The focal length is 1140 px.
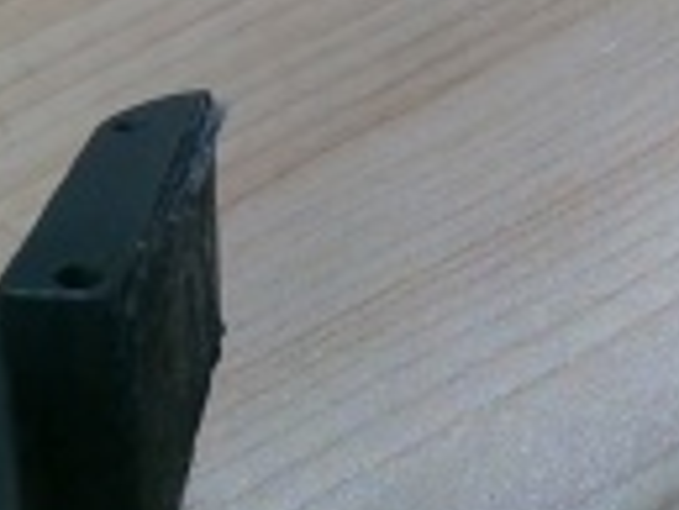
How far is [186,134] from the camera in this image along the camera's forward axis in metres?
0.103

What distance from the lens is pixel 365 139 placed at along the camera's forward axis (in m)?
0.180

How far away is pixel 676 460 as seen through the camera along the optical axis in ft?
0.495

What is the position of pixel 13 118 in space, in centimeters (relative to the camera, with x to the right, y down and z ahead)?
(-5.6, -2.4, 19.4)

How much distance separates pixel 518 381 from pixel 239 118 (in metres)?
0.063

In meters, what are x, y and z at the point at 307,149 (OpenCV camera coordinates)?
(-0.005, -0.017, 0.181)

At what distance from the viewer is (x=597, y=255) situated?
16.5 cm

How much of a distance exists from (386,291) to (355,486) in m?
0.028

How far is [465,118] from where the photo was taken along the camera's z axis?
0.587ft

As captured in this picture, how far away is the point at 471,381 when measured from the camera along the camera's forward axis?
16.0cm

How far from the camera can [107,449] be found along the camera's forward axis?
0.079m

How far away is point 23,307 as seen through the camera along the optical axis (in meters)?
0.076

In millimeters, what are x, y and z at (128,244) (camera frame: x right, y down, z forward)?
(-15, -1, 82)

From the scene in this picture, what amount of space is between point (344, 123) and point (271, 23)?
2.5 centimetres

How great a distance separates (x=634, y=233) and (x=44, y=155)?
96mm

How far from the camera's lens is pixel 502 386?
159 millimetres

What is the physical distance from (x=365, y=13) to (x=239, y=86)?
25mm
